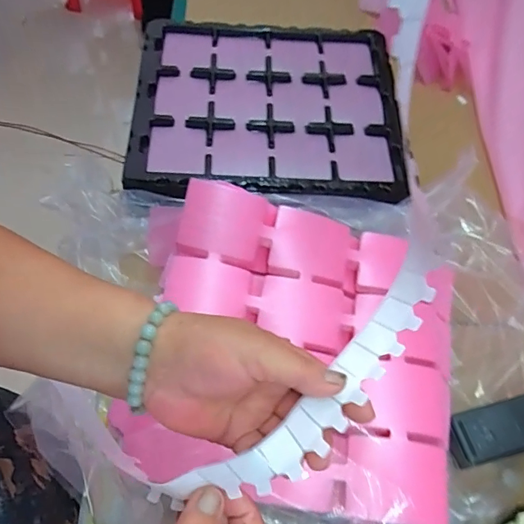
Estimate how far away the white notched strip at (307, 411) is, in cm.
27.5
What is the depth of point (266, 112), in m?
0.623
